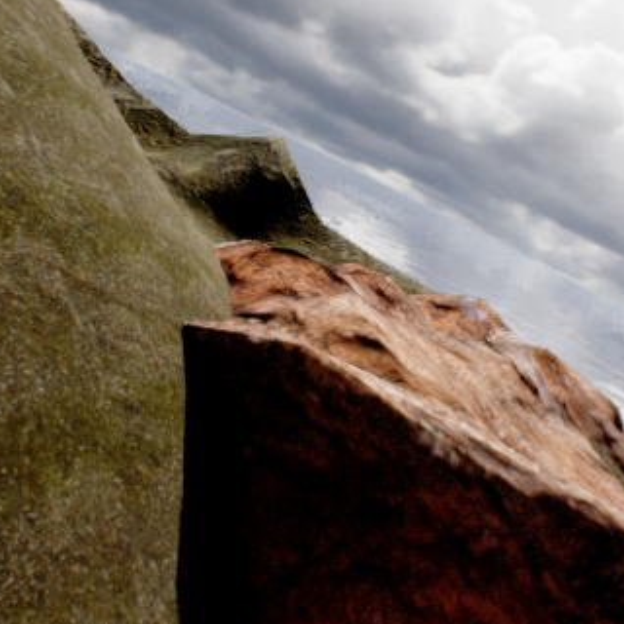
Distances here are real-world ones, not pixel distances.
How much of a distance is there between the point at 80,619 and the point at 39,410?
8.94 feet

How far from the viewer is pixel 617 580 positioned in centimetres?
1170

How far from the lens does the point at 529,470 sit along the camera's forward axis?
12778mm

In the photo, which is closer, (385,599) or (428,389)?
(385,599)

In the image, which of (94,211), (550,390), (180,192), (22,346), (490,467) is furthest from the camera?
(180,192)

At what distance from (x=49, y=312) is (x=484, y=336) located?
16.9 metres

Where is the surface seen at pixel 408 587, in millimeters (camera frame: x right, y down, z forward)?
(1718, 4669, 11931)

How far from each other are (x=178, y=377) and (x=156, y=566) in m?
3.20

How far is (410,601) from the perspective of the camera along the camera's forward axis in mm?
11871

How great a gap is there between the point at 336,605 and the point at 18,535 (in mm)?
5692

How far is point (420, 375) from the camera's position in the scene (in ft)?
51.3

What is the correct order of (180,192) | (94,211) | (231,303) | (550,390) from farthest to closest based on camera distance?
(180,192)
(550,390)
(231,303)
(94,211)

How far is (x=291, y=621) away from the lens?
11.8 m

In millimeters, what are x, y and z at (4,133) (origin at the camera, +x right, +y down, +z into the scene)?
(-5319, -3141, 10592)

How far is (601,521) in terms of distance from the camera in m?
12.2

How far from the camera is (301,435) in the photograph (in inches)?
483

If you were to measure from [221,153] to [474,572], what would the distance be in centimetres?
2533

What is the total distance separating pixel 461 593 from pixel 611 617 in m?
2.62

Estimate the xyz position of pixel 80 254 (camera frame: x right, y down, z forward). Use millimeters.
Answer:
(-4046, -1089, 11079)

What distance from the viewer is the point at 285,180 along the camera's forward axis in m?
33.0

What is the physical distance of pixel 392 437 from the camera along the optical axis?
40.5ft

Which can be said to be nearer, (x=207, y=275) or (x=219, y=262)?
(x=207, y=275)

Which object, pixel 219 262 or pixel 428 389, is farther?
pixel 219 262
